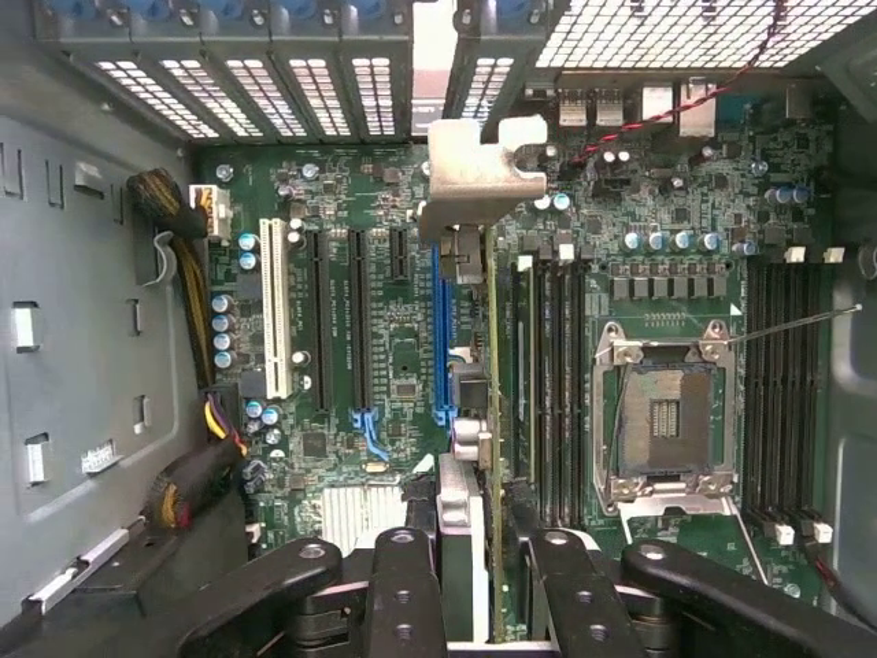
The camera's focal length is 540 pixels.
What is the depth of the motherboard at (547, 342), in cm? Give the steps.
Physical span ~ 31.7 cm
Edges: (214, 322), (824, 359)
Apparent span = sqrt((824 - 214)**2 + (359 - 322)**2) = 611 px
Distance from the camera = focal length * physical span / apparent span = 540 * 31.7 / 611 = 28.0 cm
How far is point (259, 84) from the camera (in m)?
0.191
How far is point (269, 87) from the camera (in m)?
0.193
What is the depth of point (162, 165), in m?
0.235
